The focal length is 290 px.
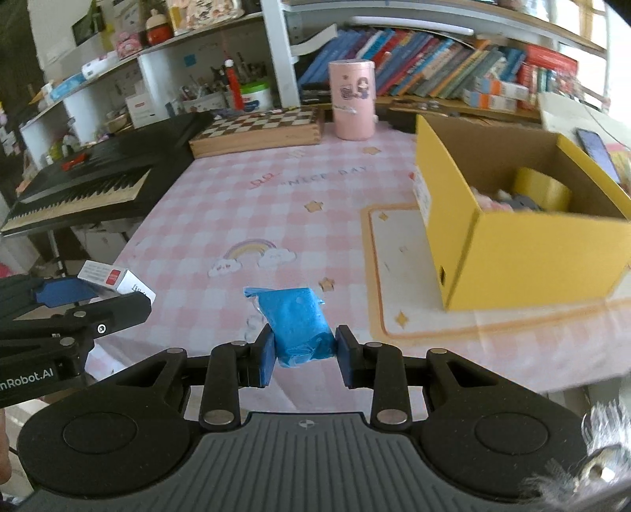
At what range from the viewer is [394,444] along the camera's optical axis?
0.05 meters

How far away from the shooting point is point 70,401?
4.9 centimetres

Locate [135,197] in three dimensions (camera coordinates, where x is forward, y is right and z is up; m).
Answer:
(0.513, -0.339, 0.129)

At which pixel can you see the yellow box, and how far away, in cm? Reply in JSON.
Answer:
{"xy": [513, 252], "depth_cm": 18.8}

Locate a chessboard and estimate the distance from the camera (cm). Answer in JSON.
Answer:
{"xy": [260, 128], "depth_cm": 55.3}

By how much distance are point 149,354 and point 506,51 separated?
3.312 ft

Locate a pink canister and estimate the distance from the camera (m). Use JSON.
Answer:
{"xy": [353, 99], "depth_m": 0.492}

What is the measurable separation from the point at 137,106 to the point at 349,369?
1009 mm

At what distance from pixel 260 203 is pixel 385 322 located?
0.847 feet

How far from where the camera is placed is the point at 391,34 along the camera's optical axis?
21.23 inches

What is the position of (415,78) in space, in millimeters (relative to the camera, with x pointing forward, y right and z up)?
(613, 288, 470)

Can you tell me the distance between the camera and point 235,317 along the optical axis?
0.941 feet

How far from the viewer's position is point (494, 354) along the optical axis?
8.40 inches

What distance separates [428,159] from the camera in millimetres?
294

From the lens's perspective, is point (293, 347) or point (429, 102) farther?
point (429, 102)

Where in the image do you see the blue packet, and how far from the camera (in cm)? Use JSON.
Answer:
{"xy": [300, 327], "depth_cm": 12.9}

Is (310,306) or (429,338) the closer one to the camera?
(310,306)

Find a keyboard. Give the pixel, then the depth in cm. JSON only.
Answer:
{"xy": [79, 193], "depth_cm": 60.7}

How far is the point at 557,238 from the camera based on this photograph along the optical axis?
0.17 meters

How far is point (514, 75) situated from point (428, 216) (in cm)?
65.5

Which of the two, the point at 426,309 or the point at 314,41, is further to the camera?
the point at 314,41

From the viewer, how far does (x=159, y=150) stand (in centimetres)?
60.1
